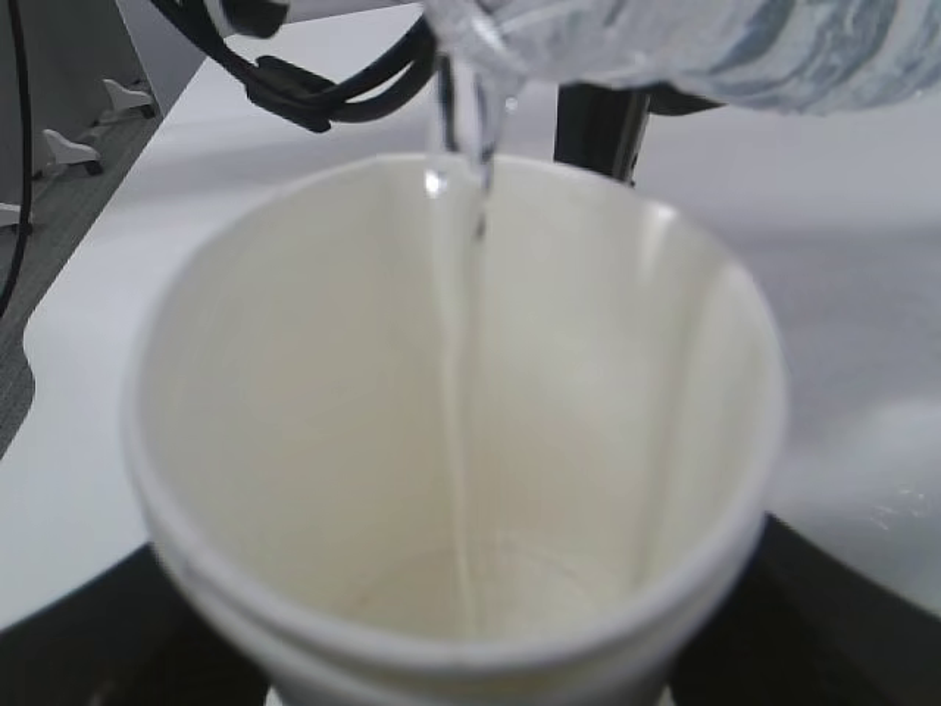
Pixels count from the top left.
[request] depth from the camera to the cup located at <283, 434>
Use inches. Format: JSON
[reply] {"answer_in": 4.5}
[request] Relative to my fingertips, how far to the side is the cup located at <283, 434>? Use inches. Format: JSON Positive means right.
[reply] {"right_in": -1.1}
